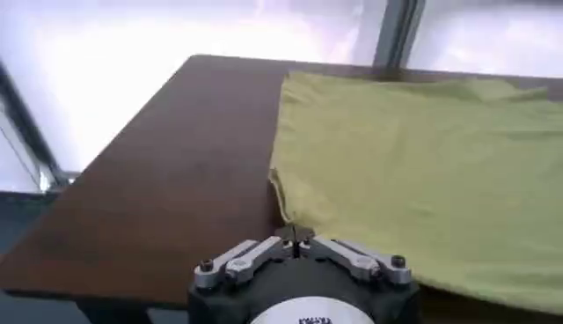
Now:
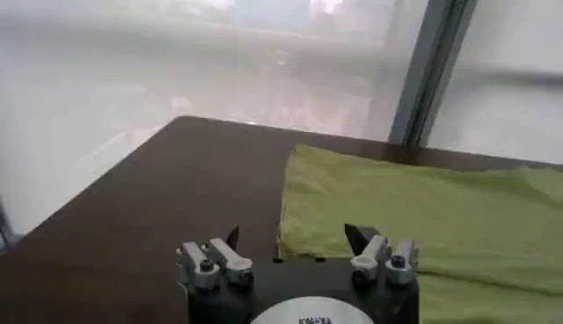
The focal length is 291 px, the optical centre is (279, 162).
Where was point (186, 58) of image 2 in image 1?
out of view
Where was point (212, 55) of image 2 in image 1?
out of view
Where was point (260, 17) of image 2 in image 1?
out of view
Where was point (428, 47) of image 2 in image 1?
out of view
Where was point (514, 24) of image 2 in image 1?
out of view
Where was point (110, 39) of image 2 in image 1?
out of view
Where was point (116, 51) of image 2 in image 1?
out of view
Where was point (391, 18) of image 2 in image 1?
out of view
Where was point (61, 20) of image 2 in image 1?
out of view
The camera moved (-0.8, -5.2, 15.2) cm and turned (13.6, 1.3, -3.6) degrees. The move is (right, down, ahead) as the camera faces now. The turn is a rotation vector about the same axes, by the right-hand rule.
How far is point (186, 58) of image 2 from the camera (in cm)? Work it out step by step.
Same point in image 1: out of view, so can't triangulate
Depth by eye ≈ 68.1 cm
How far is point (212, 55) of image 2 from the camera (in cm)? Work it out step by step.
Same point in image 1: out of view, so can't triangulate
Depth by eye ≈ 67.5 cm
